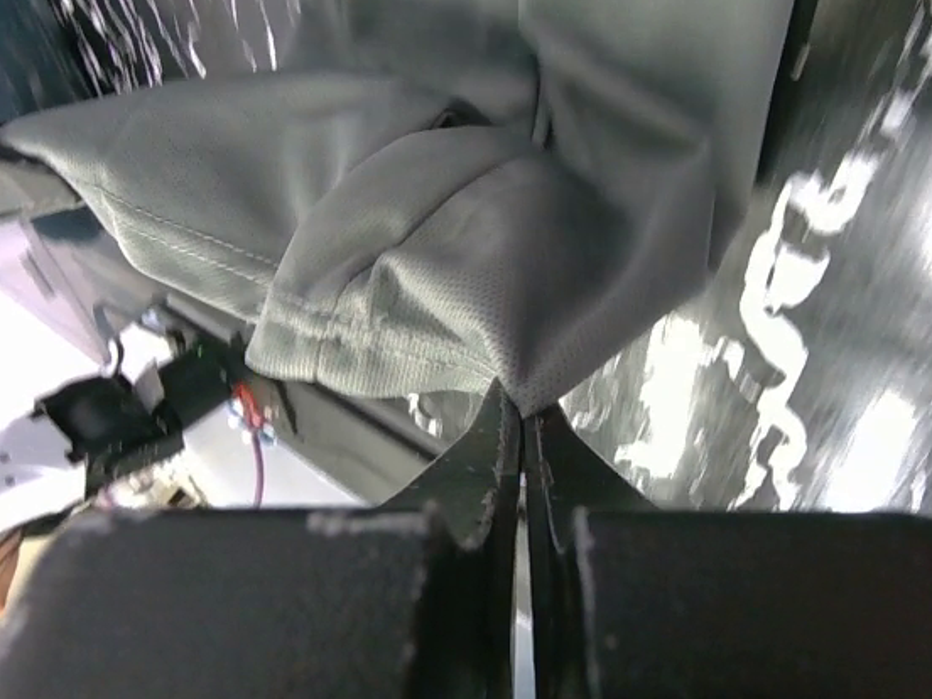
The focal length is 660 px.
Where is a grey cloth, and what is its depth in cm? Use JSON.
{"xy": [603, 61], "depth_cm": 20.4}
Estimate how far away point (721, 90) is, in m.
0.185
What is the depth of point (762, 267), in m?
0.217
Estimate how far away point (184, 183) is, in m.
0.200
